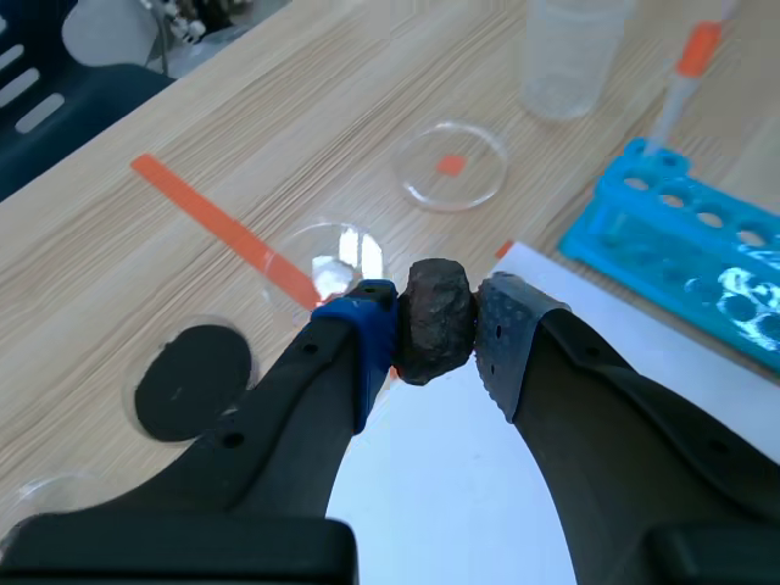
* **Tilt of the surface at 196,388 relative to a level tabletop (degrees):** 2°
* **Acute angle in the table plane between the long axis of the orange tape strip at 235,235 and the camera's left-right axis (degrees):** 41°
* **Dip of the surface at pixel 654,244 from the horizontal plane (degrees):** 3°
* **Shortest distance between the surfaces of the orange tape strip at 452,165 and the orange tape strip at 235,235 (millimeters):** 141 millimetres
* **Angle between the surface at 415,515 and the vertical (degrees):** 90°
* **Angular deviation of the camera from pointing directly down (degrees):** 31°
